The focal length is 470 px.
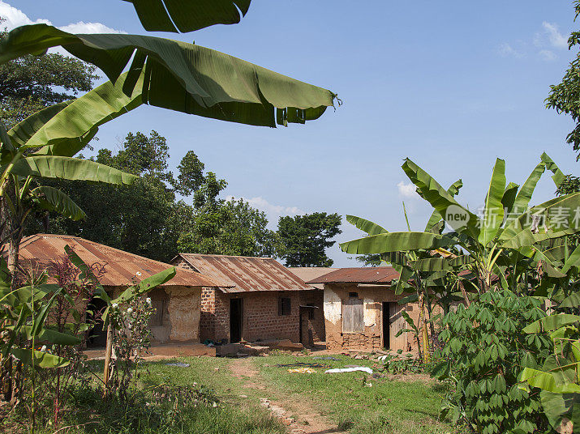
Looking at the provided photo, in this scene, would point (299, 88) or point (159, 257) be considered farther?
point (159, 257)

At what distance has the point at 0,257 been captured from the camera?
162 inches

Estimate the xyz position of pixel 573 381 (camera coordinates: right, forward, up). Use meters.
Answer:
(2.50, 4.05, -1.45)

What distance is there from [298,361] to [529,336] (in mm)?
9920

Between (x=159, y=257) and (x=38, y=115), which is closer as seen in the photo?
(x=38, y=115)

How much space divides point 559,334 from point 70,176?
220 inches

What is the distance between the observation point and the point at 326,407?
7.69 metres

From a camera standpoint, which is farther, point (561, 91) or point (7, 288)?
point (561, 91)

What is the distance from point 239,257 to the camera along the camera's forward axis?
70.2 ft

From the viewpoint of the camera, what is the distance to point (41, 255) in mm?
12685

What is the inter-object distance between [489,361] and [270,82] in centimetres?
396

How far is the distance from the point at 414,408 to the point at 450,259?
272 cm

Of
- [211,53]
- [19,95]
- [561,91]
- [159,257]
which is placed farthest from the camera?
[159,257]

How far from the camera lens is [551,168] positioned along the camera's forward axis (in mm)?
8914

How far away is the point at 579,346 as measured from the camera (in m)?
4.00

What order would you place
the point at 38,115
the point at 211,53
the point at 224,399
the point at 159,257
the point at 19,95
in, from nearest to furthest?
the point at 211,53, the point at 38,115, the point at 224,399, the point at 19,95, the point at 159,257

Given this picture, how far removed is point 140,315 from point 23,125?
108 inches

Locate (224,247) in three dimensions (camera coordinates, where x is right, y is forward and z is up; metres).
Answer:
(-3.53, 25.15, -1.64)

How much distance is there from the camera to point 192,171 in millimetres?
34555

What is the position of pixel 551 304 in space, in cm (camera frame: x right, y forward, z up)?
(524, 924, -177)

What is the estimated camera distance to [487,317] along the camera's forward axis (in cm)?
509

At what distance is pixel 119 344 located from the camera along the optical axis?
6.21 m

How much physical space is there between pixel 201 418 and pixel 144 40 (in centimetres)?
480
